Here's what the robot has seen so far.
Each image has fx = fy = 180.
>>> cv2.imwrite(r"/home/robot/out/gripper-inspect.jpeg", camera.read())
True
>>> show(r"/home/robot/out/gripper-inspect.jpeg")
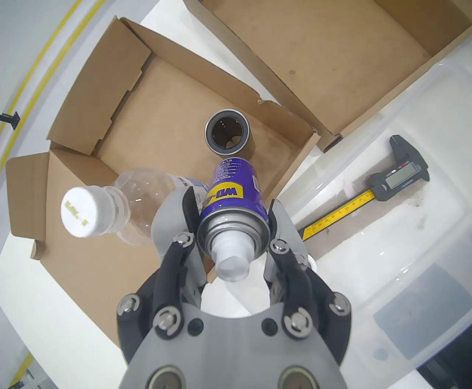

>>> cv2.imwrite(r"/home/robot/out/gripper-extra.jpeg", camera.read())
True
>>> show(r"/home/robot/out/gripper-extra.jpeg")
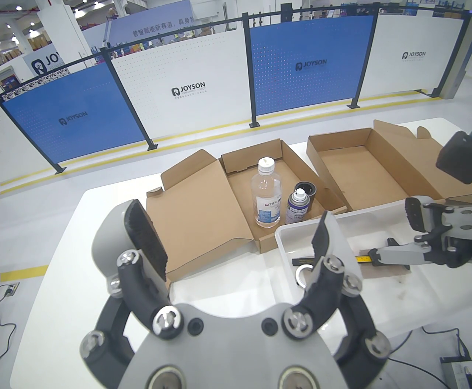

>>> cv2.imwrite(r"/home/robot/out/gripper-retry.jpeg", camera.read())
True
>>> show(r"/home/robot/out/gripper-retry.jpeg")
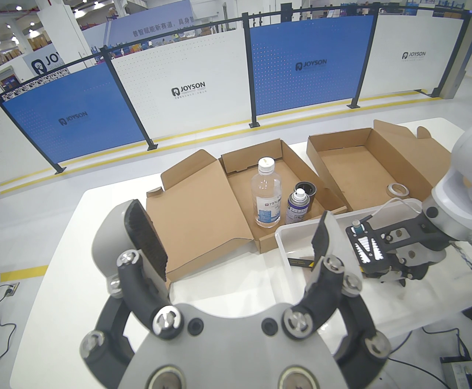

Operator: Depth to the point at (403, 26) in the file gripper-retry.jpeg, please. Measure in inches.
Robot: 69.1 inches
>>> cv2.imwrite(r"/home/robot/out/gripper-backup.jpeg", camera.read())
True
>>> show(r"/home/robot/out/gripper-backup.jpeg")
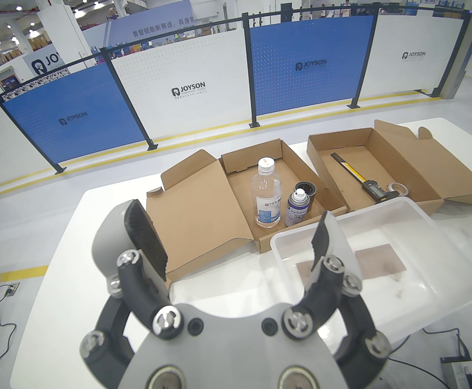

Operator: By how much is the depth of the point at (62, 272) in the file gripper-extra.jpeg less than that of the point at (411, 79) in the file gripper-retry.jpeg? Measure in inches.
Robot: 70.3 inches
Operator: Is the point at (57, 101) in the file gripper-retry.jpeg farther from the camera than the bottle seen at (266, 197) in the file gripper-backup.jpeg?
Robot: yes
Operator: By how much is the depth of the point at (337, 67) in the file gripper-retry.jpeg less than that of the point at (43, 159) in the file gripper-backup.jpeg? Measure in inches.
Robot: 14.7 inches
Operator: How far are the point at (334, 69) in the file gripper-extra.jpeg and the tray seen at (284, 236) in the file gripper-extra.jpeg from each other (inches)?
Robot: 107.2 inches
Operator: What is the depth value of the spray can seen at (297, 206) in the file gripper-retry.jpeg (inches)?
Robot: 14.5 inches
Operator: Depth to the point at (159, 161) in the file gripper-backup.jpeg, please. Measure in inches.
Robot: 85.9 inches
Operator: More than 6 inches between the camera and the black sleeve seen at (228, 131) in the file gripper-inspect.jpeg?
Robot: yes
